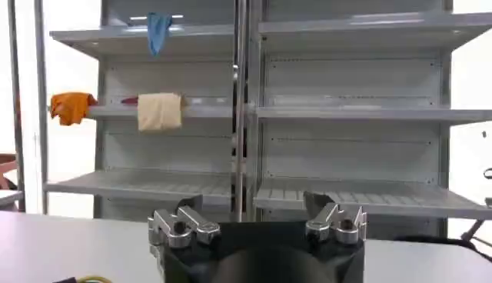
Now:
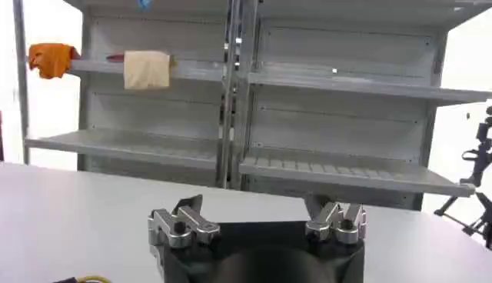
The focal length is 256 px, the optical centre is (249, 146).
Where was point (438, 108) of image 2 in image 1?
[452, 128]
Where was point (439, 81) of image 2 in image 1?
[448, 100]
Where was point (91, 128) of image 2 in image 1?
[107, 168]
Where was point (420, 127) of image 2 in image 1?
[434, 147]
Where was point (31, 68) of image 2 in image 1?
[52, 117]
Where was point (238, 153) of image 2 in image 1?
[252, 185]
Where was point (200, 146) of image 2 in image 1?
[213, 181]
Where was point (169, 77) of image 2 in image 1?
[181, 117]
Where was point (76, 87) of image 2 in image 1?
[93, 130]
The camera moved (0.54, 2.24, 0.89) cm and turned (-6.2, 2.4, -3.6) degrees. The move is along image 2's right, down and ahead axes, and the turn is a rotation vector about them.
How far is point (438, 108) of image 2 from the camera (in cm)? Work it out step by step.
Same point in image 1: (452, 128)
Lens distortion: small
Corrected for the turn = (452, 128) rotated by (6.2, -2.4, 3.6) degrees = (439, 113)
Parallax in y = 113 - 108 = 5 px, too small to triangulate
Estimated depth ≈ 126.4 cm
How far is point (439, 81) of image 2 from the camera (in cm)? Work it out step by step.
Same point in image 1: (448, 100)
Lens distortion: small
Corrected for the turn = (448, 100) rotated by (6.2, -2.4, 3.6) degrees = (439, 85)
Parallax in y = 85 - 81 = 4 px, too small to triangulate
Estimated depth ≈ 124.4 cm
